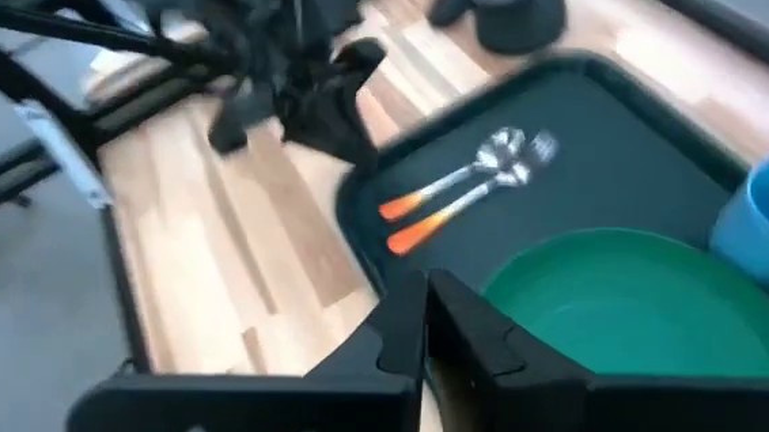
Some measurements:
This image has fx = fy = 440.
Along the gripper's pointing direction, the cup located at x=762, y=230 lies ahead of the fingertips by 20.1 cm.
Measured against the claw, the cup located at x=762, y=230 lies right.
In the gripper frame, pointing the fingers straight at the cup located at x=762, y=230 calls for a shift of 26.8 cm right and 6.8 cm down.
